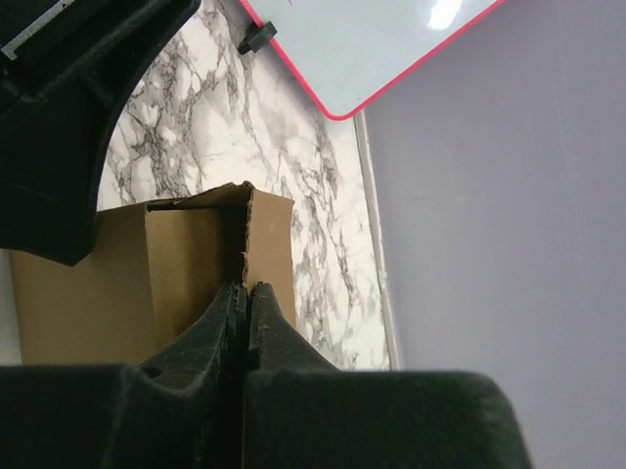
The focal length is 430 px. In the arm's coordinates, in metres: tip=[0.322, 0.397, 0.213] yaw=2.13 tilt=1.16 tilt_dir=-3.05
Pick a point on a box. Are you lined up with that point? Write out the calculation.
Box: pixel (108, 308)
Going straight down, the gripper lands at: (49, 284)
Gap right in the image ~ -0.025 m, after correcting for the viewing angle (in raw pixels, the point is right of the landing spot)
Gap up in the image ~ -0.008 m
Image right, in the arm's axes = (cos(yaw), sin(yaw)) = (cos(2.13), sin(2.13)) = (-0.531, 0.848)
Image up, in the arm's axes = (-sin(yaw), cos(yaw)) = (-0.848, -0.531)
Move = gap right * image right + gap up * image up = -0.025 * (-0.531, 0.848) + (-0.008) * (-0.848, -0.531) = (0.020, -0.017) m
New position = tip + move = (0.322, 0.397) + (0.020, -0.017) = (0.342, 0.380) m
Length of the move = sqrt(0.020**2 + (-0.017)**2) = 0.026 m
Lined up (within 0.02 m)? 0.026 >= 0.02, so no
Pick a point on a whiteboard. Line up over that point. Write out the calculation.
Whiteboard: pixel (349, 44)
Going straight down, the gripper lands at: (49, 284)
Gap right in the image ~ 0.259 m
Gap up in the image ~ 0.245 m
Image right, in the arm's axes = (cos(yaw), sin(yaw)) = (cos(2.13), sin(2.13)) = (-0.531, 0.848)
Image up, in the arm's axes = (-sin(yaw), cos(yaw)) = (-0.848, -0.531)
Move = gap right * image right + gap up * image up = 0.259 * (-0.531, 0.848) + 0.245 * (-0.848, -0.531) = (-0.345, 0.090) m
New position = tip + move = (0.322, 0.397) + (-0.345, 0.090) = (-0.023, 0.487) m
Length of the move = sqrt((-0.345)**2 + 0.090**2) = 0.357 m
Lined up to begin with (within 0.02 m)? 0.357 >= 0.02, so no
